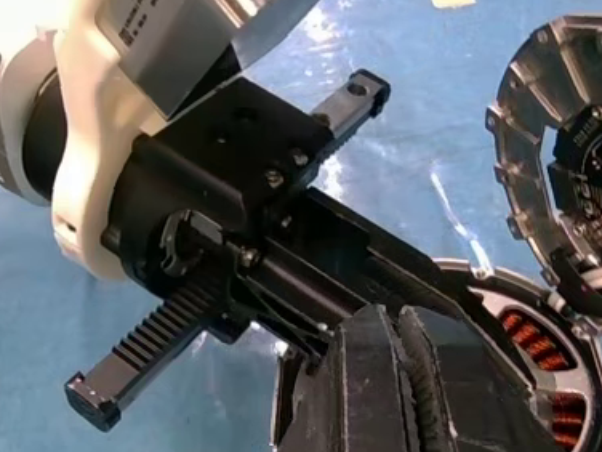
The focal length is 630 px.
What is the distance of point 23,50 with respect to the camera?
152 mm

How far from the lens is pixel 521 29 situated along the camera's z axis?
1.116 ft

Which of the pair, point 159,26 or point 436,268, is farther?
point 436,268

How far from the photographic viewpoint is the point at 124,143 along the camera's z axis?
14.4 cm

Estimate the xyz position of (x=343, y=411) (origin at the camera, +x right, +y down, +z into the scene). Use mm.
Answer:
(5, 21, 70)

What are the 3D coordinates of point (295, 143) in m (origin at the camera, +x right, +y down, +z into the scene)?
(-0.001, -0.019, 0.151)

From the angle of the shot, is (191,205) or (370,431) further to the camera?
(191,205)

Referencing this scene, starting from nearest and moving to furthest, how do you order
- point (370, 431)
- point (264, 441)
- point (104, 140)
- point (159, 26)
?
point (370, 431)
point (159, 26)
point (104, 140)
point (264, 441)

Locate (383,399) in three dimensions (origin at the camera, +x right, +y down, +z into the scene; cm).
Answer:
(0.9, 2.0, 7.1)

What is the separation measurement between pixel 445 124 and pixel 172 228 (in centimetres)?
18.4

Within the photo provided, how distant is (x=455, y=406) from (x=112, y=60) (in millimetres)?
99

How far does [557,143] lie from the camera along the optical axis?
0.485 feet

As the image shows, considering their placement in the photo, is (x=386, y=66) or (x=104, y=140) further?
(x=386, y=66)

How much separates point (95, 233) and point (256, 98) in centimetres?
5.0

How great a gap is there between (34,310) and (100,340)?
0.040 m

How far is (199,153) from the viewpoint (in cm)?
14.2

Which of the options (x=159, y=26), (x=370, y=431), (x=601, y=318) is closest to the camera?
(x=370, y=431)

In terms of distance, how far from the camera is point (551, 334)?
0.571 feet

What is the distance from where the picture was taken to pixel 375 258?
153 millimetres

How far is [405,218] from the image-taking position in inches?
10.21

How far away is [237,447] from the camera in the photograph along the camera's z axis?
0.664 feet

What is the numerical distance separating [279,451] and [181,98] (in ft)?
0.277

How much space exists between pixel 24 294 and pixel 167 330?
0.163m
